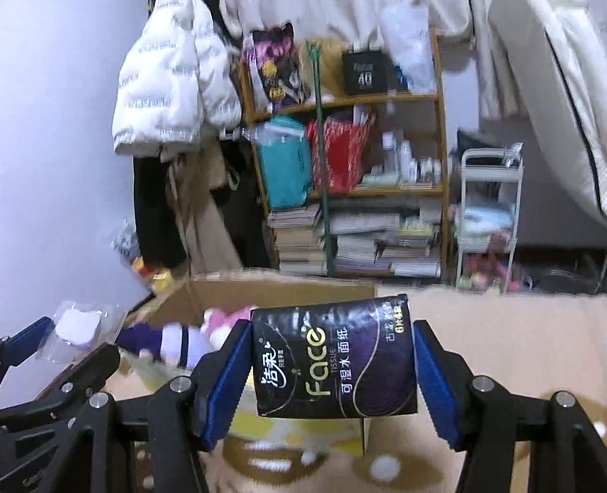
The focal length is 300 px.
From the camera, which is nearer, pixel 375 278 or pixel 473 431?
pixel 473 431

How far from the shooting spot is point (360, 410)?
0.098 metres

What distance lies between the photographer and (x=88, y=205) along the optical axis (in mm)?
983

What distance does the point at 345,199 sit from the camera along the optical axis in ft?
3.618

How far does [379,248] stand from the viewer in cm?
112.7

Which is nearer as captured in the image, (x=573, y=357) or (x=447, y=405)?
(x=447, y=405)

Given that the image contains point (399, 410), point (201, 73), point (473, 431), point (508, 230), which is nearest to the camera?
point (473, 431)

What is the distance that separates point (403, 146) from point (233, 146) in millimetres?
692

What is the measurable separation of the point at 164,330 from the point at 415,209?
100.3 centimetres

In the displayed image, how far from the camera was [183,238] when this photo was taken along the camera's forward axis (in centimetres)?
114.3

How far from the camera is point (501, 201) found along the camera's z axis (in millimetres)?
935

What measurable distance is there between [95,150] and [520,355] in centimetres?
144.6

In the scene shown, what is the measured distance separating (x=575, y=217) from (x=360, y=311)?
1.477 m

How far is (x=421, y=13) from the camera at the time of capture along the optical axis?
72.4 centimetres

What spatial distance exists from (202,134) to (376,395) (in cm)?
101.6

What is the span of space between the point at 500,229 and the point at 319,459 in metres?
0.826

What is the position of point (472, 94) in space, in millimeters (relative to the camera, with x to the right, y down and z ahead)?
(663, -618, 945)

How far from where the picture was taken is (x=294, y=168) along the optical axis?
101.6 cm

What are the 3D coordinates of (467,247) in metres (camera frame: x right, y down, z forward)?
(0.501, 0.004, 0.824)

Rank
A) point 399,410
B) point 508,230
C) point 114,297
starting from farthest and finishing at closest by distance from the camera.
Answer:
point 114,297 > point 508,230 > point 399,410

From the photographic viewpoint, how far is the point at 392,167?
41.00 inches

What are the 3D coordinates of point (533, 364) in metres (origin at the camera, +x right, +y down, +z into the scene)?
(0.277, 0.147, 0.265)

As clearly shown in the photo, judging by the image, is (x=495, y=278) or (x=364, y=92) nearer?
(x=364, y=92)
